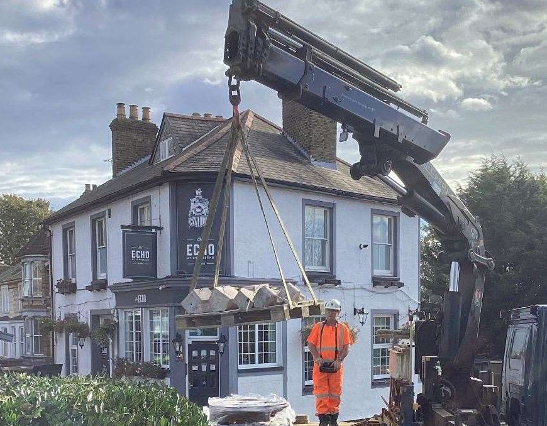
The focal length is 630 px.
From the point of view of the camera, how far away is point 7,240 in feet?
155

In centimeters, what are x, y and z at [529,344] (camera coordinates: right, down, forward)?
(292, 149, 722)

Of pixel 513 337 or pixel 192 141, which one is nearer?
pixel 513 337

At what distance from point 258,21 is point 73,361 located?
1787 cm

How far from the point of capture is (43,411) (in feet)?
15.4

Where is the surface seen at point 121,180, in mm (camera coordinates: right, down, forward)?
(-5019, -1087, 20901)

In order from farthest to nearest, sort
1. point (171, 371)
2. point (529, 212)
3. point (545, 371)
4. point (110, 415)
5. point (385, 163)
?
point (529, 212)
point (171, 371)
point (385, 163)
point (545, 371)
point (110, 415)

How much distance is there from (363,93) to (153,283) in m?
9.68

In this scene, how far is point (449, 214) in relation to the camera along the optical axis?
8.61m

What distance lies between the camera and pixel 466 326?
846 centimetres

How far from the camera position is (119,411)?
4.77 meters

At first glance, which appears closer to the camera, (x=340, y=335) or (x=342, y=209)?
(x=340, y=335)

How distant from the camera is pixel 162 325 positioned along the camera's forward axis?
1630 cm

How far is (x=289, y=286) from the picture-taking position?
724 centimetres

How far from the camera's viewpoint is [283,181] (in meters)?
16.3

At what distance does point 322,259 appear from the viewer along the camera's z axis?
57.5 feet

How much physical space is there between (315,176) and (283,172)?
123 centimetres

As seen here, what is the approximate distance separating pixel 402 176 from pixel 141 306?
10151mm

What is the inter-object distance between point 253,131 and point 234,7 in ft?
38.9

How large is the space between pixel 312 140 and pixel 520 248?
10221 mm

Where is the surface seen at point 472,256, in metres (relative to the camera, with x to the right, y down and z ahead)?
(2.68, 0.58, 8.54)

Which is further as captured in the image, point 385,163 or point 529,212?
point 529,212

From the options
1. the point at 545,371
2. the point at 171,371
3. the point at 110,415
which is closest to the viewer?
the point at 110,415
